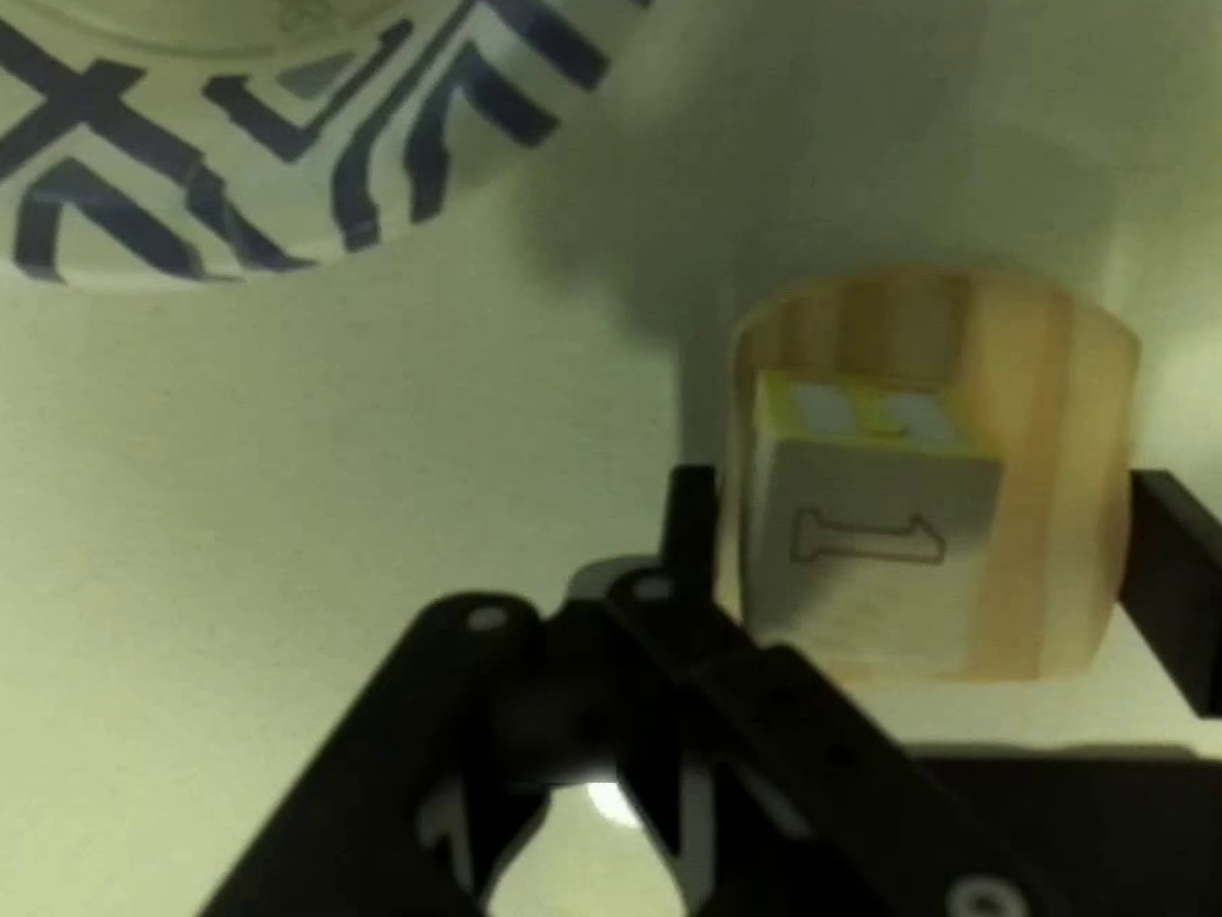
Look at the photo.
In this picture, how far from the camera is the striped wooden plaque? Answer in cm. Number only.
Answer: 15.7
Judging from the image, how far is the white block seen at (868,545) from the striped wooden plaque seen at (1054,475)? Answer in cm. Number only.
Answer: 4.2
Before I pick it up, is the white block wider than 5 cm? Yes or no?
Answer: no
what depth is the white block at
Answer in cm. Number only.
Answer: 13.1
